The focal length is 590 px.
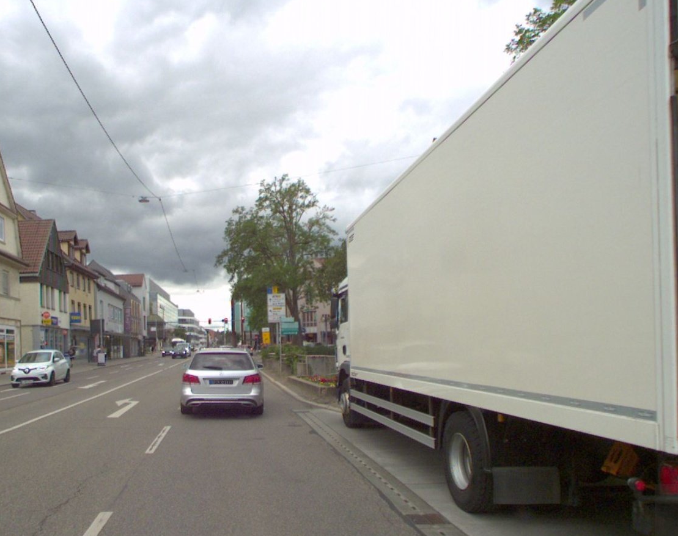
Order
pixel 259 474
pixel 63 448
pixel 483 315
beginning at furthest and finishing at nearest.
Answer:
pixel 63 448 > pixel 259 474 > pixel 483 315

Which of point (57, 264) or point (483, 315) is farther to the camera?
point (57, 264)

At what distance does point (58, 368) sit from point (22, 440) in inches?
660

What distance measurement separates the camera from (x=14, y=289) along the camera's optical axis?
3438cm

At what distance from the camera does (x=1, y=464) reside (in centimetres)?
656

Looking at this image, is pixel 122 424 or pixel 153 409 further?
pixel 153 409

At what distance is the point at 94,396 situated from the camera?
16.4 meters

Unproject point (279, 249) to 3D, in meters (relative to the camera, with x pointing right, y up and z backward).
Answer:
(-6.59, 1.82, -61.79)

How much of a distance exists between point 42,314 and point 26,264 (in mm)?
5666

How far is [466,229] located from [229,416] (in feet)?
27.4

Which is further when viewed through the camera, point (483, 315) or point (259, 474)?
point (259, 474)

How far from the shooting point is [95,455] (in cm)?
734

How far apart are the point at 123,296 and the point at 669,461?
254 ft

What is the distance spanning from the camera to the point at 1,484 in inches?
220

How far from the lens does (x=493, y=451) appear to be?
514cm

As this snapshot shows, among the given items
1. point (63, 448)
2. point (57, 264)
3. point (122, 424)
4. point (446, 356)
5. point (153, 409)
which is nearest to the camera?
point (446, 356)

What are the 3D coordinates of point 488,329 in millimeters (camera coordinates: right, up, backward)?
(1112, -502, -5013)

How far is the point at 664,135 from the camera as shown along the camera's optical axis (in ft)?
10.6

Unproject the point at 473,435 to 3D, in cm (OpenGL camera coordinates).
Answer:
(112, -146, -541)

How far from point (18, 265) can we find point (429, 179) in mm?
35410

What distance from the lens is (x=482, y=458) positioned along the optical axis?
519cm

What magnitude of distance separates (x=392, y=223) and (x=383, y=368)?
1.88 meters

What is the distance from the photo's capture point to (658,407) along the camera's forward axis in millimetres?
3778
